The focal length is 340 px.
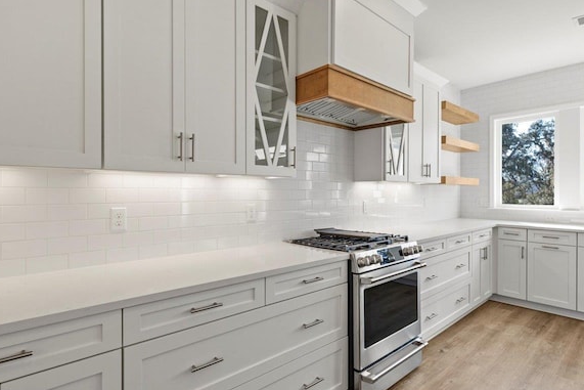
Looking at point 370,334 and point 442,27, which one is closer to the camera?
point 370,334

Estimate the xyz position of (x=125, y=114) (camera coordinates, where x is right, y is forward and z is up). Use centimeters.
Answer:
(-74, 155, 36)

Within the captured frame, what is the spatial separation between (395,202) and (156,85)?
2.77m

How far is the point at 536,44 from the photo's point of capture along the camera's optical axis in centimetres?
344

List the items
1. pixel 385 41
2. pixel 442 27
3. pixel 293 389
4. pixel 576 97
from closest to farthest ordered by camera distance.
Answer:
pixel 293 389 < pixel 385 41 < pixel 442 27 < pixel 576 97

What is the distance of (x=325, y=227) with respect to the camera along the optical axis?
2.95 m

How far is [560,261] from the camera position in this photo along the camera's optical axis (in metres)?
3.54

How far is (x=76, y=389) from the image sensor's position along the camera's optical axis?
1.17 m

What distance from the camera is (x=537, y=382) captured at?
7.77 feet

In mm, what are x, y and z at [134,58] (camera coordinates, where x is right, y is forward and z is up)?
(-710, 1574, 613)

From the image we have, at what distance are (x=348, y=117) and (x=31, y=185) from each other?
2.13 m

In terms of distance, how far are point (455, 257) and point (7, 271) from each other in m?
3.32

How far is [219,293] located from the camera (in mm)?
1517

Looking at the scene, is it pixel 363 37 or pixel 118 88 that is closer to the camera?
pixel 118 88

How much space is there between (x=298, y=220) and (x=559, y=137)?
11.7ft

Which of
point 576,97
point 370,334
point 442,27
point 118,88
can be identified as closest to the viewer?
point 118,88

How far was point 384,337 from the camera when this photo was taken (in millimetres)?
2251

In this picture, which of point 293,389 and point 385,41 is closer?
point 293,389

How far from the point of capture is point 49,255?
164cm

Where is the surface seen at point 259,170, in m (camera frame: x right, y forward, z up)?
(-0.19, 2.06, 0.15)

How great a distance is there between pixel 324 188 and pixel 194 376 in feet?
6.02

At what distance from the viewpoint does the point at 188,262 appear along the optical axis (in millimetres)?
1870

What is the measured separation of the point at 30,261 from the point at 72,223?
232 millimetres
